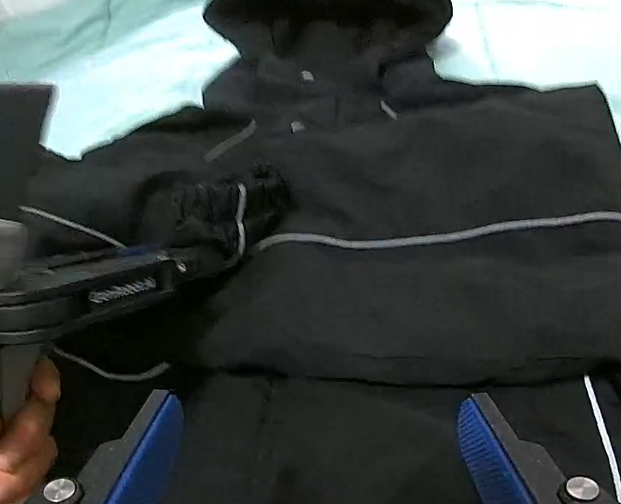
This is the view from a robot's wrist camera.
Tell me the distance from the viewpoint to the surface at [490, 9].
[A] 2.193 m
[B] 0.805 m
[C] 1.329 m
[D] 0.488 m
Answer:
[D]
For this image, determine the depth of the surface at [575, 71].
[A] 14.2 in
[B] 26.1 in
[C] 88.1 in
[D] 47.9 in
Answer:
[A]
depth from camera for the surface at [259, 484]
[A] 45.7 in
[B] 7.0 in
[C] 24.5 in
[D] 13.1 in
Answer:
[B]
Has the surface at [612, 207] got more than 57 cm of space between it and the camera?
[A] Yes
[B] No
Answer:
[B]
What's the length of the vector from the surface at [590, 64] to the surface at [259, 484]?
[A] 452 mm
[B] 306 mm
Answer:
[A]
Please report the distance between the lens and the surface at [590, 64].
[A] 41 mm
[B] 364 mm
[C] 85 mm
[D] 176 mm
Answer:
[B]
